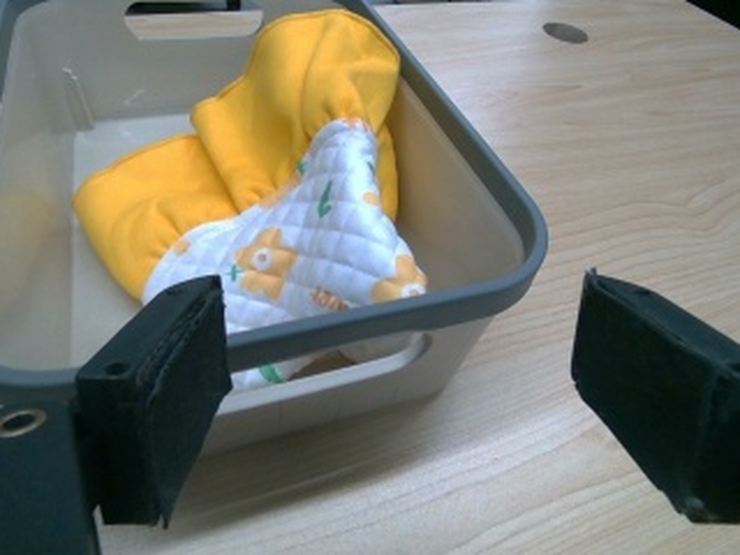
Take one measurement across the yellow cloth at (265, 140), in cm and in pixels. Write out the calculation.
Actual size ~ 16.5 cm
Endpoints: (74, 200), (392, 101)
Size in the image = sqrt((392 - 74)**2 + (200 - 101)**2) = 333 px
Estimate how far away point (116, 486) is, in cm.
6.7
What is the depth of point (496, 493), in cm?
20.6
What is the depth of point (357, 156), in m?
0.198
